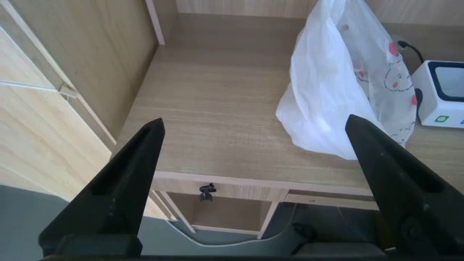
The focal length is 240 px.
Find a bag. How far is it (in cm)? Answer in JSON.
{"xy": [350, 77], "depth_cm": 34.1}
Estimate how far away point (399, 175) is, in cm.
8.5
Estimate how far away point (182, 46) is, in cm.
55.4
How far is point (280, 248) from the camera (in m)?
0.937
